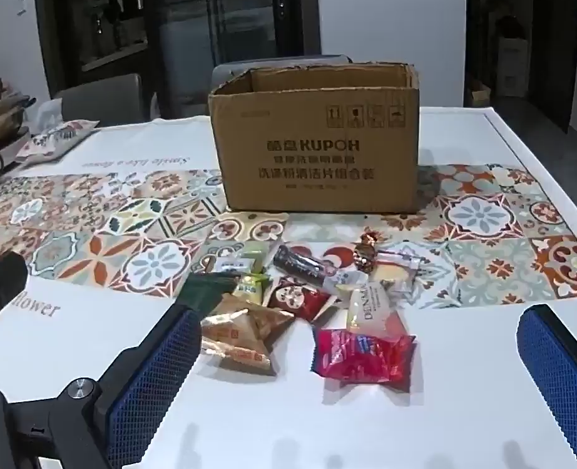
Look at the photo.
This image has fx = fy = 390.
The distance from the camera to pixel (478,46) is 3.01 metres.
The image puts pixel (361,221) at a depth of 0.44 metres.
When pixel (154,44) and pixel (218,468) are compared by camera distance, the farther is pixel (154,44).
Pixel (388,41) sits 1.36 metres from the camera.
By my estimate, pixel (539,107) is 2.75 metres from the camera.
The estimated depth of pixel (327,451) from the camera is 0.23 metres.
